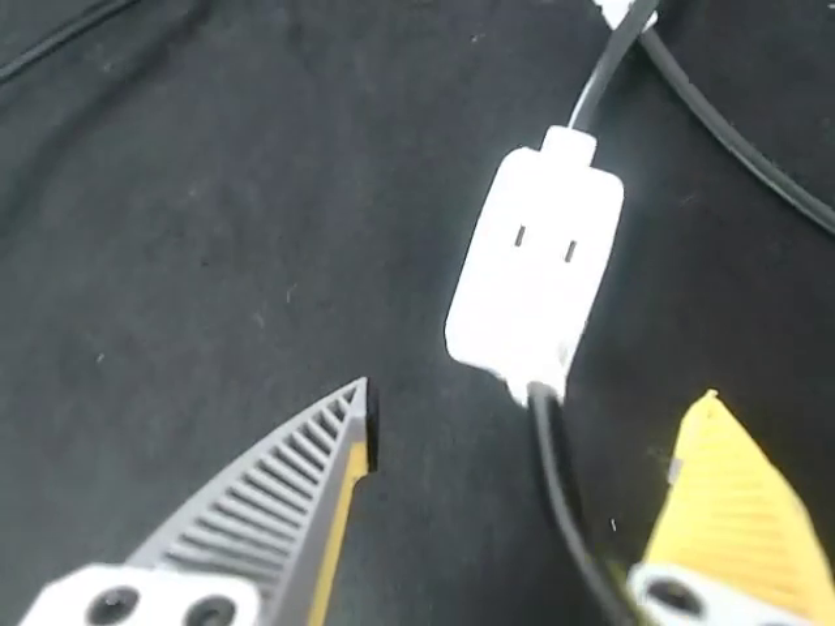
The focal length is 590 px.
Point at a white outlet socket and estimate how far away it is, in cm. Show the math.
Pixel: (535, 274)
Endpoints: (472, 242), (599, 284)
Span in the image = √((599 − 472)² + (284 − 242)²) = 134 px
Actual span ≈ 2.9 cm
Distance = focal length × actual span / span in the image = 590 × 2.9 / 134 = 12.8 cm
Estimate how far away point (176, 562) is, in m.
0.08
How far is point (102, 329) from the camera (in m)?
0.16
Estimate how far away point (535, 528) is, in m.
0.16
